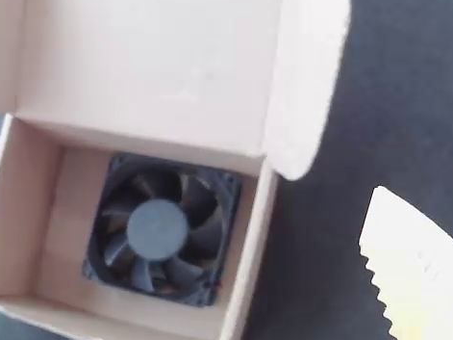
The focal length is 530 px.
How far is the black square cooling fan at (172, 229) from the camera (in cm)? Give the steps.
Real span ≈ 9.4 cm
Endpoints: (97, 211), (228, 243)
Span in the image = sqrt((228 - 97)^2 + (243 - 211)^2) = 135 px
Distance = focal length * real span / span in the image = 530 * 9.4 / 135 = 36.9 cm
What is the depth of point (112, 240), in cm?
36.8
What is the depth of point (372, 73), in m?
0.380
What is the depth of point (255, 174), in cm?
36.1
